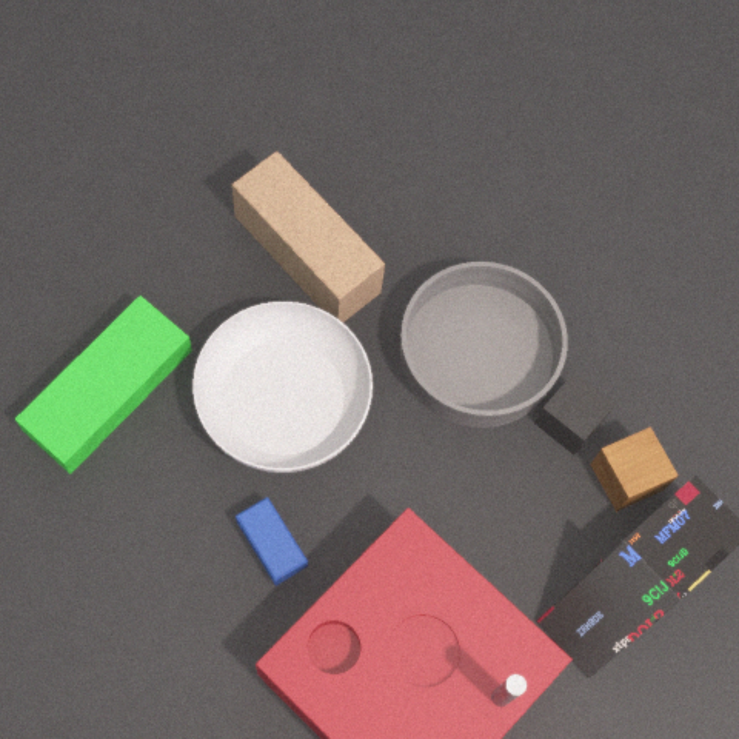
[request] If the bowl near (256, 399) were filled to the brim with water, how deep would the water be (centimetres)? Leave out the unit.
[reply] 2.4
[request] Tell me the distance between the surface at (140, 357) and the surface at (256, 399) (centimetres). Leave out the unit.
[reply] 7.7
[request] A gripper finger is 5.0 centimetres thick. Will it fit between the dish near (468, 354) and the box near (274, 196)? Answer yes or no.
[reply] No
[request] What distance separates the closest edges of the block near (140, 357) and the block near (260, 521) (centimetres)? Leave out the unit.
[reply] 9.8
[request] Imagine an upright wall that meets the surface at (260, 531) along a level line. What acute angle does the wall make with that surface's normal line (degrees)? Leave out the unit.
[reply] 0
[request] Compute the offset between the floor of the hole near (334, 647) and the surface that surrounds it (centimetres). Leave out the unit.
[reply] 1.2
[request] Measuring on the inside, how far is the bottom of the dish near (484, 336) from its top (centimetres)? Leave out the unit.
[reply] 2.6
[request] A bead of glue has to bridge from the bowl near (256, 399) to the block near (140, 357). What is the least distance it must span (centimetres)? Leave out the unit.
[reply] 1.3
